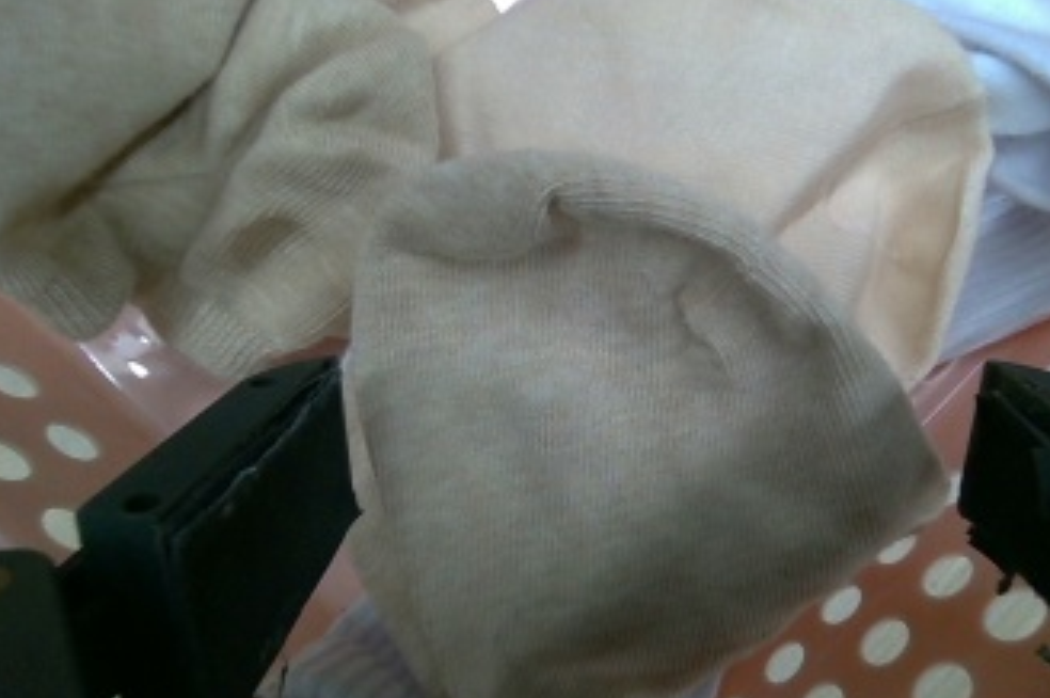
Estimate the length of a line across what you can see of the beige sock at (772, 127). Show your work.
True size ≈ 8.9 cm
Edges: (523, 5), (974, 226)
Size in pixels = √((974 − 523)² + (226 − 5)²) = 502 px
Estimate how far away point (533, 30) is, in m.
0.12
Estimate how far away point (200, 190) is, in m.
0.12
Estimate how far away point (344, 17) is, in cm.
12.0
